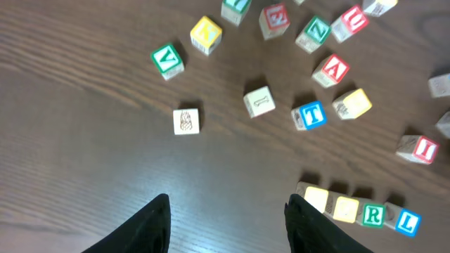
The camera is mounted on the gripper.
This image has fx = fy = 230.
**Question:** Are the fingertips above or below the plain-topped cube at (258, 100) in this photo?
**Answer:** Below

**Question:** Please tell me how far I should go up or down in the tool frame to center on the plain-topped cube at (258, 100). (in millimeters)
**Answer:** Down 26 mm

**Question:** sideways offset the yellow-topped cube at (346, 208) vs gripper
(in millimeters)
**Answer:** Right 157 mm

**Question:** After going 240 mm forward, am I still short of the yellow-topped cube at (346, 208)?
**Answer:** Nope

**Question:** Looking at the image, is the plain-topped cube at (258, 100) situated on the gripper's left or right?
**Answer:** Right

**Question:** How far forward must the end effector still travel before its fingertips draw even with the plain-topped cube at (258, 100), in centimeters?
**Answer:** 20.4 cm

